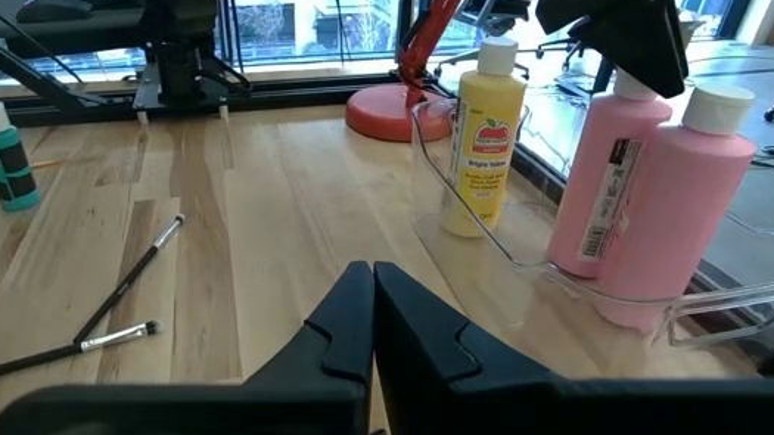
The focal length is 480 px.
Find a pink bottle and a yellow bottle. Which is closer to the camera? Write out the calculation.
Pink bottle: pixel (695, 157), depth ≈ 25.9 cm
Yellow bottle: pixel (491, 93), depth ≈ 35.2 cm
Compare the depths: 25.9 < 35.2
Closer to the camera: pink bottle
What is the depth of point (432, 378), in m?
0.062
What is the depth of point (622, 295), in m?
0.319
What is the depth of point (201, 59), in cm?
66.1
